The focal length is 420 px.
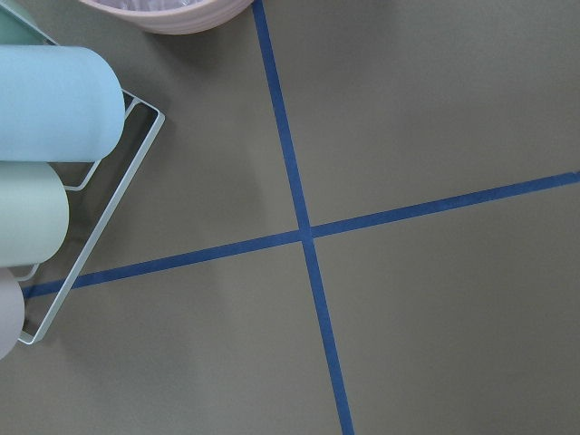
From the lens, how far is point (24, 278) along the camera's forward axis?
1.186 feet

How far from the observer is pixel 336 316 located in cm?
35.9

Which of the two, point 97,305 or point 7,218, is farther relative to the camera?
point 97,305

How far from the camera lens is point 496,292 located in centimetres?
35.6

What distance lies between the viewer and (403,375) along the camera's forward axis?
0.356 metres

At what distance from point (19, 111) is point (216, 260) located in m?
0.186

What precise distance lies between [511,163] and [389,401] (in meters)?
0.226

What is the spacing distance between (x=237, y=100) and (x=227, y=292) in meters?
0.166

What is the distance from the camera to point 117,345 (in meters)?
0.364

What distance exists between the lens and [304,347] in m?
0.359

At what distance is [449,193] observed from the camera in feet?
1.177

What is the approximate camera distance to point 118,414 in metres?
0.363

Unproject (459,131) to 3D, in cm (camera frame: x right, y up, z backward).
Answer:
(14.5, 7.5, -36.0)

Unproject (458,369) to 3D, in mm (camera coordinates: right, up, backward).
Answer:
(141, -126, -355)

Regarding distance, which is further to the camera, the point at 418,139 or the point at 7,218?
the point at 418,139

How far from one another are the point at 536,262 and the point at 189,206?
0.981ft

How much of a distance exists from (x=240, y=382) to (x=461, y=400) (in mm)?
187

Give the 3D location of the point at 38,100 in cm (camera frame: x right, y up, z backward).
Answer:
(-13.8, 6.6, -23.1)

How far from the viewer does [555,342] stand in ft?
1.159

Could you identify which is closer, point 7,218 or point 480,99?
point 7,218

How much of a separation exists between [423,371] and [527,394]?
8.9 cm
